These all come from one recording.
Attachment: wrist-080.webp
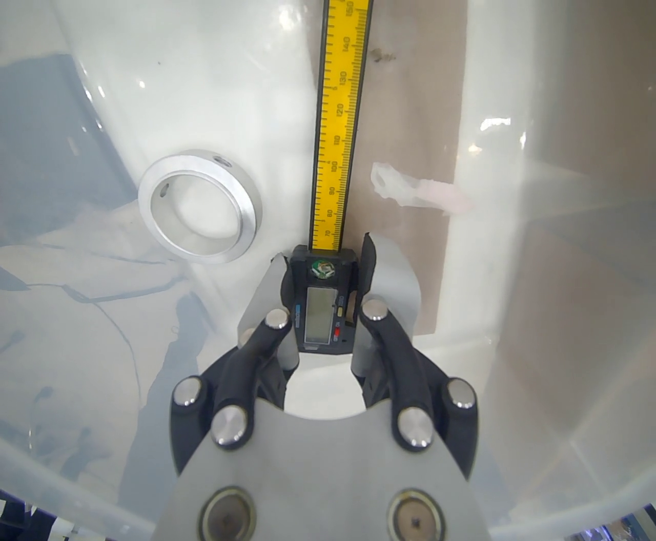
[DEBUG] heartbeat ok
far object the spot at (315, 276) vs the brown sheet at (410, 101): The spot at (315, 276)
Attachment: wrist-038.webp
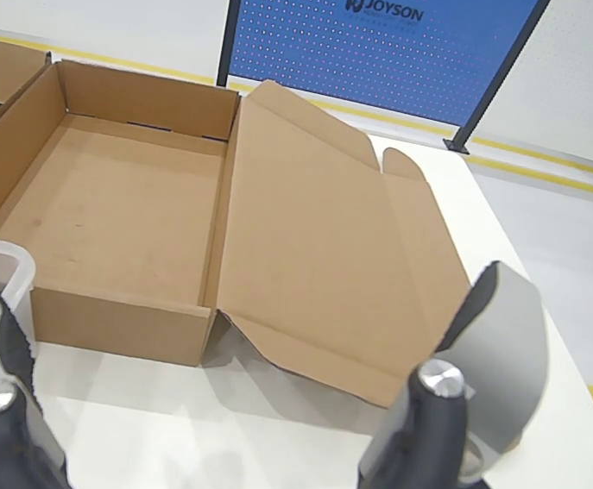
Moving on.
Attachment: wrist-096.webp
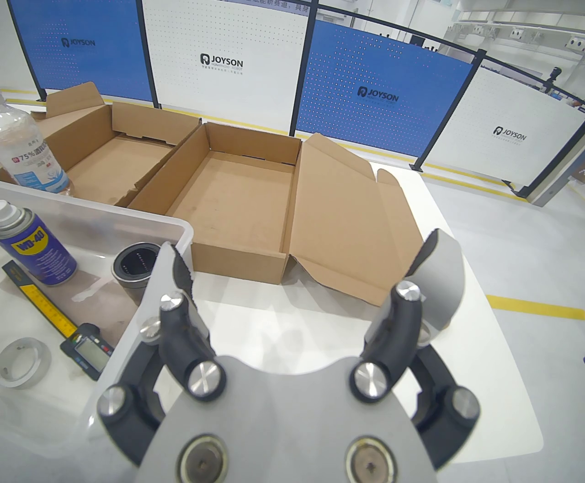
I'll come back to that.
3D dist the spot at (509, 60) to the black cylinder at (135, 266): 368.8 centimeters
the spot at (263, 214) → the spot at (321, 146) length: 21.6 centimeters
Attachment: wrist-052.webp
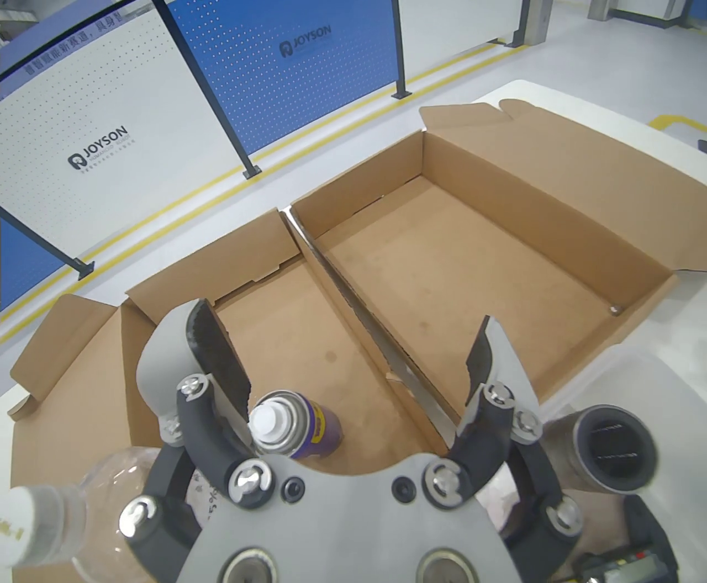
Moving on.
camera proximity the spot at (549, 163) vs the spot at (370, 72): The spot at (549, 163)
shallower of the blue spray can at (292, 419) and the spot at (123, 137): The blue spray can at (292, 419)
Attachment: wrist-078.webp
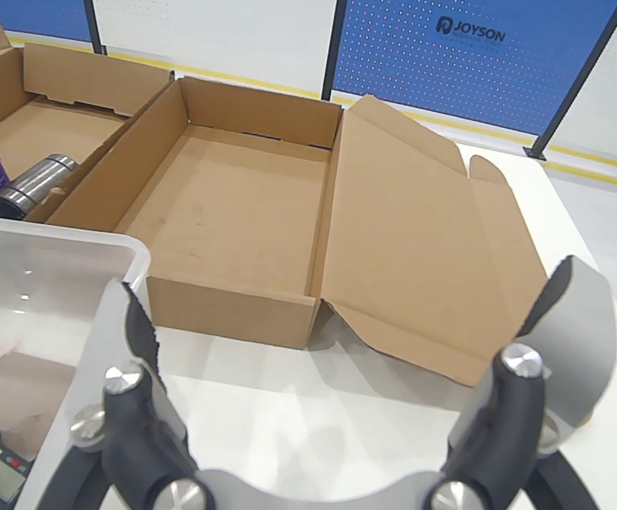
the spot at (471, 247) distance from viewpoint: 39.3 centimeters
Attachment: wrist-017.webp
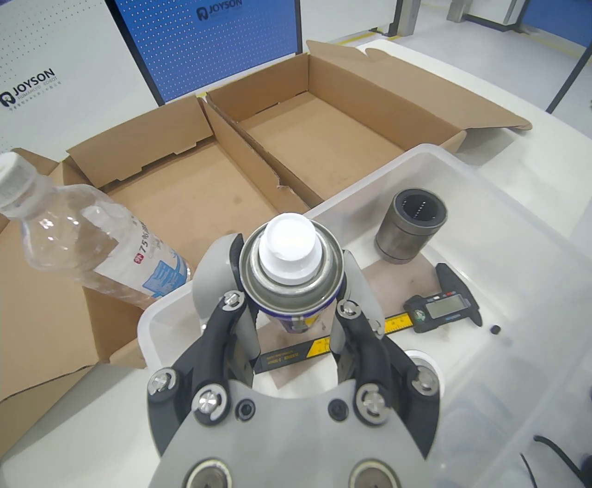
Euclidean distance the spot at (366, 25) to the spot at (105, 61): 264.5 centimeters
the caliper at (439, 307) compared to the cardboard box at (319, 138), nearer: The caliper
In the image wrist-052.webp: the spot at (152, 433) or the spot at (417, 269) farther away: The spot at (417, 269)
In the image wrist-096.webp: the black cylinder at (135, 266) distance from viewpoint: 23.3 centimeters
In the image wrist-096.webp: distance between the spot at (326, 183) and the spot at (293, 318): 24.2 centimeters
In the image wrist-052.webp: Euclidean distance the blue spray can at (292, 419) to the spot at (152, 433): 16.8 centimeters
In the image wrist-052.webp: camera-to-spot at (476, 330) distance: 26.7 centimeters
